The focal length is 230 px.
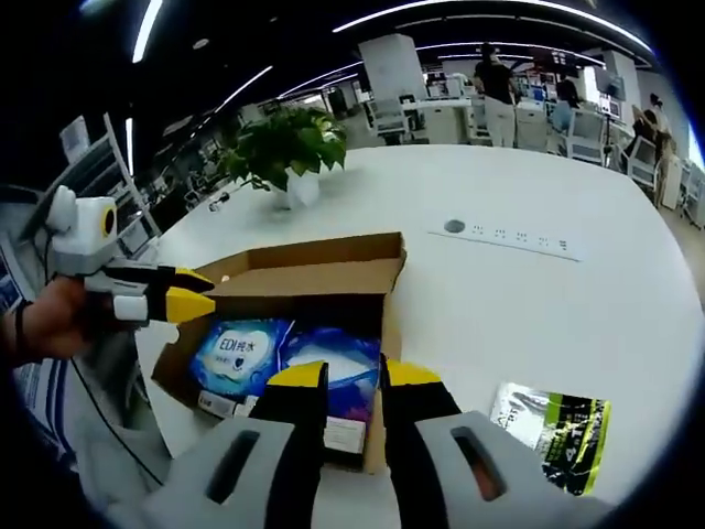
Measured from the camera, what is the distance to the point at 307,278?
1.002 ft

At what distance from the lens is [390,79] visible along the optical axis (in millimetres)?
3966

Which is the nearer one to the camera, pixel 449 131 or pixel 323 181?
pixel 323 181

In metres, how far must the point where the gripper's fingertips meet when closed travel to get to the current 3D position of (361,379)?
0.068

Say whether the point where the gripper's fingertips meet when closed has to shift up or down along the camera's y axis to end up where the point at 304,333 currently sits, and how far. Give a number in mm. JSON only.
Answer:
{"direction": "down", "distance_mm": 22}

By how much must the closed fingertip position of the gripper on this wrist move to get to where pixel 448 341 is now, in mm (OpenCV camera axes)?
(99, 38, 114)

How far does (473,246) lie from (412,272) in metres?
0.114

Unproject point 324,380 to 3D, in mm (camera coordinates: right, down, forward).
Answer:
(-13, 52, 90)

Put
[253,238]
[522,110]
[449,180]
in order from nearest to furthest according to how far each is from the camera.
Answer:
1. [449,180]
2. [253,238]
3. [522,110]

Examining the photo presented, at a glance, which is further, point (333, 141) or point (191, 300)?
point (333, 141)

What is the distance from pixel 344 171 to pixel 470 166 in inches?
17.52

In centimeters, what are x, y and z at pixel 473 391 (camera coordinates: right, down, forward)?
(12.2, 13.4, 18.7)

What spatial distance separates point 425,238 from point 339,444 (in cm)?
34.1

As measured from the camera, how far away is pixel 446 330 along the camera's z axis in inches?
9.97

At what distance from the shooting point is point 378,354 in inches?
7.62

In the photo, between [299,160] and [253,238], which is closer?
[299,160]

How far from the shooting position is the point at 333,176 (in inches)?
31.24

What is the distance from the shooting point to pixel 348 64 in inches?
163.58

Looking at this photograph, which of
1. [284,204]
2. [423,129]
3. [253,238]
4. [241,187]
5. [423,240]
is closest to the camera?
[423,240]

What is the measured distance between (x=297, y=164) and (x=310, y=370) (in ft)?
1.722

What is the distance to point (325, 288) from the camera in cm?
24.8

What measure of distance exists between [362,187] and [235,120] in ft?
20.674

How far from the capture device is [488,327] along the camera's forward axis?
235 mm

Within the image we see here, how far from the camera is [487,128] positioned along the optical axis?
79.21 inches

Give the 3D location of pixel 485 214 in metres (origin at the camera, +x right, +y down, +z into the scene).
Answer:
(0.258, -0.090, 0.398)

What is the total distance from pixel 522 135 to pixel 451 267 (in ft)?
8.619

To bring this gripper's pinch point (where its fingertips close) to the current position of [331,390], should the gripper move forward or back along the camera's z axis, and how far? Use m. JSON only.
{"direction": "forward", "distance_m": 0.047}
